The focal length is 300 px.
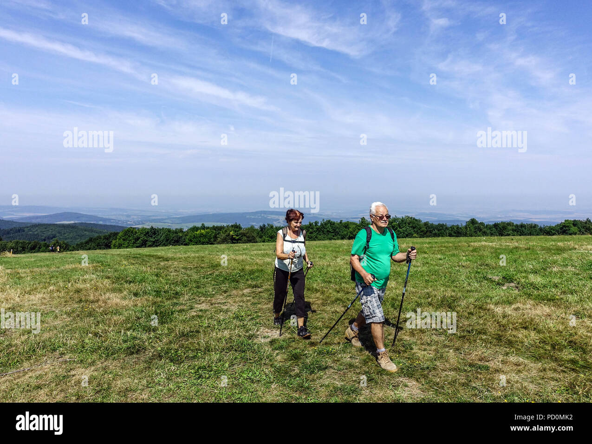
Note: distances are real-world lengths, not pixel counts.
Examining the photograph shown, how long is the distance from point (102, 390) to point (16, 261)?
82.6 feet

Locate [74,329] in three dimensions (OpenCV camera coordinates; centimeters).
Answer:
(-588, 284, 794)

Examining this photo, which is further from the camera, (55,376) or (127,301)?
(127,301)

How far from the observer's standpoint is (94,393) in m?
5.04

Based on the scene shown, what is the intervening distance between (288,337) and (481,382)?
4042 mm

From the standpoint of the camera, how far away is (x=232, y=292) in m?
11.8

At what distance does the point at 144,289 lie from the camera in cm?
1202

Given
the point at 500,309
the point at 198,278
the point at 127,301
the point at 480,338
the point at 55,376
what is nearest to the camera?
the point at 55,376

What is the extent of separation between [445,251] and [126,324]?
17421 millimetres

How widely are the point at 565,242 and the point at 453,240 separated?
8.47 metres

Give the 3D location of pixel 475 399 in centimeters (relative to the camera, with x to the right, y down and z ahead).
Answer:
(282, 280, 474)

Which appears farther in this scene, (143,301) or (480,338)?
(143,301)

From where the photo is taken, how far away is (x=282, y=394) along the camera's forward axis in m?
5.00

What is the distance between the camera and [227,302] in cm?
1056

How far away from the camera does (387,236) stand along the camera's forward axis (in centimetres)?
606

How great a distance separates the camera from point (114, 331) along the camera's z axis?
25.1 feet

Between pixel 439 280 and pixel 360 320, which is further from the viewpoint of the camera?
pixel 439 280

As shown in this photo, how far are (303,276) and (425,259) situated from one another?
10729 millimetres

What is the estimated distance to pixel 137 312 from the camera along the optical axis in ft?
30.5

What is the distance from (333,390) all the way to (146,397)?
3.09 meters

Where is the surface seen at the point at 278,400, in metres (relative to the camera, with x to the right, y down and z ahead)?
(-0.28, 2.89, 4.86)

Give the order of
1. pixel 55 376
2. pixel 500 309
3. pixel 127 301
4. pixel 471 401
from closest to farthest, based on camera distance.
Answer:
1. pixel 471 401
2. pixel 55 376
3. pixel 500 309
4. pixel 127 301

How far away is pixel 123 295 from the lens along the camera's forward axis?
11.0 meters
